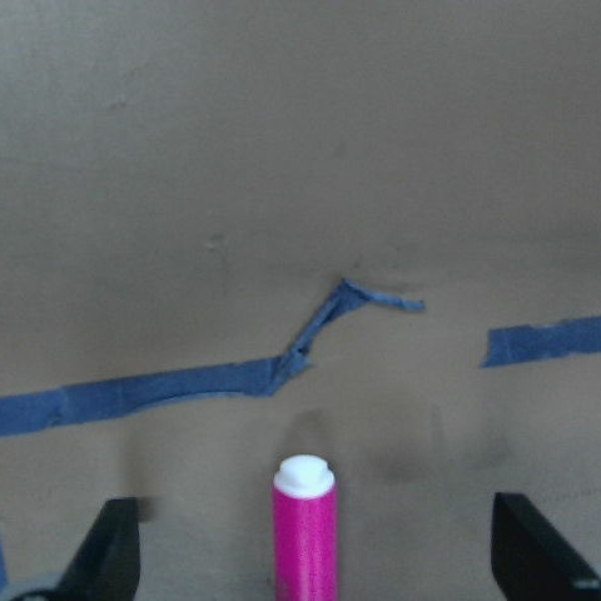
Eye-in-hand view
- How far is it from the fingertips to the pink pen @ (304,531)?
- 1.7 cm
